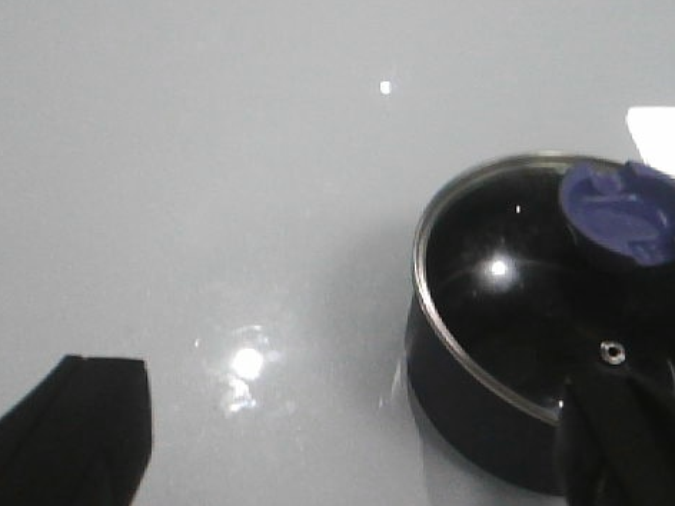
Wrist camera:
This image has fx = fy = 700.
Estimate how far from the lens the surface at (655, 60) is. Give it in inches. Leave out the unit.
23.2
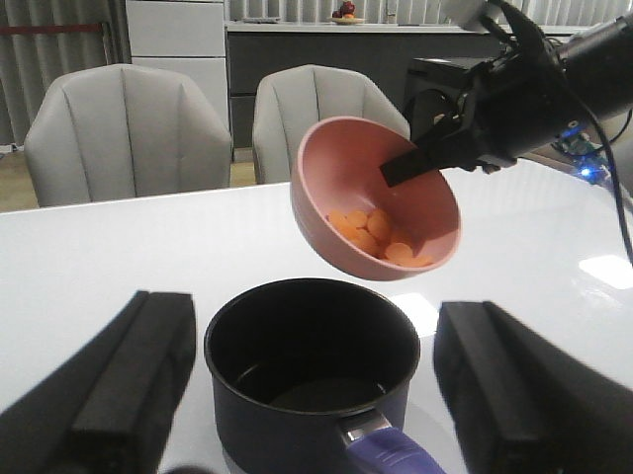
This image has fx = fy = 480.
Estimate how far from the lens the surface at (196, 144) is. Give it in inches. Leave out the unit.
48.1
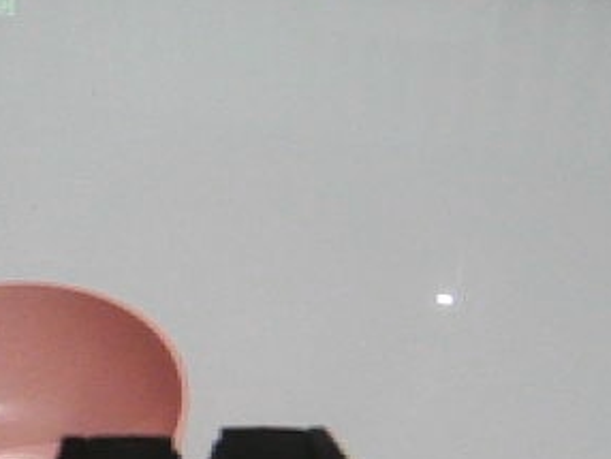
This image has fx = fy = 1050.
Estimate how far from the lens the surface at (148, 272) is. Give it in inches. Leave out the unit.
20.0
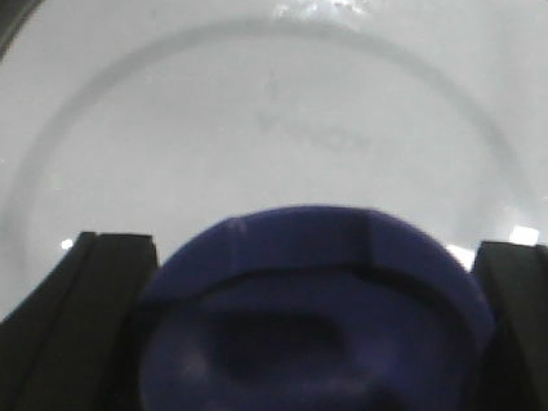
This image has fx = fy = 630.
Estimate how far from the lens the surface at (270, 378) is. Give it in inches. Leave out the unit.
3.6
